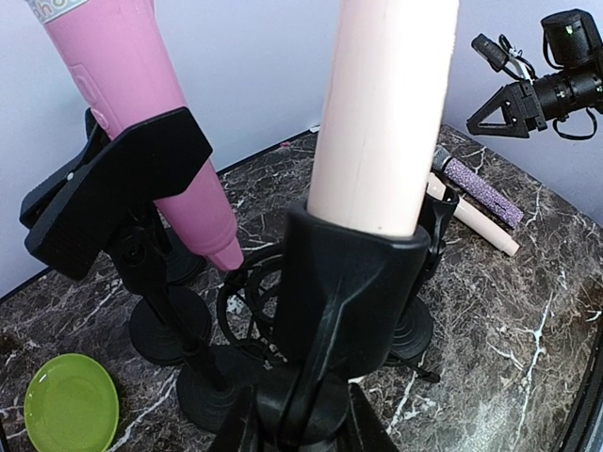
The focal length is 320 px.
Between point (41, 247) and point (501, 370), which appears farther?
point (501, 370)

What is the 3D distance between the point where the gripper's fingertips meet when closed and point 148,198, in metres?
0.090

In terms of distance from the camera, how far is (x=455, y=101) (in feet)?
2.543

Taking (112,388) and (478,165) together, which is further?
(478,165)

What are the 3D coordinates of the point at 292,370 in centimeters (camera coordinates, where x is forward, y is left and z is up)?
(7.5, 0.0, -3.6)

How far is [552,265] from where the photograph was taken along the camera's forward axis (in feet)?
1.490

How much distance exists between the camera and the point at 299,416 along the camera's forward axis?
0.065 m

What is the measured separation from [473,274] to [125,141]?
497mm

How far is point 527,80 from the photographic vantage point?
0.288 meters

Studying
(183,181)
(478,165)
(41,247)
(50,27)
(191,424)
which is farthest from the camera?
(478,165)

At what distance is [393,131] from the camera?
2.90 inches

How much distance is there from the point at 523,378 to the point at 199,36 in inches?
27.01

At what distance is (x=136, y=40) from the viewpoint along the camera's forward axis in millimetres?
78

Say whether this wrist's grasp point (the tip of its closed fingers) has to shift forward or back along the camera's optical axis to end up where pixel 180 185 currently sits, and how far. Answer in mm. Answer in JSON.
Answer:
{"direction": "forward", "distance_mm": 27}

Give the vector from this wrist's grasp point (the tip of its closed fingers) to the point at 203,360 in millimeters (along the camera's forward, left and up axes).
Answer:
(140, 74, -50)

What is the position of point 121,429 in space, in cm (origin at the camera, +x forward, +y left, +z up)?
(29.0, 20.3, -23.8)

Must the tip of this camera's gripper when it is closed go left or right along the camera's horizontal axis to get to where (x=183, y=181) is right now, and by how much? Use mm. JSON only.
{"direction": "left", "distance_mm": 45}

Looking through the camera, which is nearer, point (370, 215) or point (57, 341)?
point (370, 215)

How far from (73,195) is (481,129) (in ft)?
1.364

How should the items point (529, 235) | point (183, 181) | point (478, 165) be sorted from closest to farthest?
point (183, 181)
point (529, 235)
point (478, 165)

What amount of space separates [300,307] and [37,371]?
0.468 m

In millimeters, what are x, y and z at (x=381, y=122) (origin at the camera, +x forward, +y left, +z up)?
(73, -21, 25)

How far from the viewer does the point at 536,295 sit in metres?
0.415

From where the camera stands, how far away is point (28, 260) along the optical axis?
0.422m

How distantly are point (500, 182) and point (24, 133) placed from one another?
87.4cm

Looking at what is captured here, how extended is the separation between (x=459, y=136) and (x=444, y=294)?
0.489 metres

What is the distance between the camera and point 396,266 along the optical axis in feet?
0.255
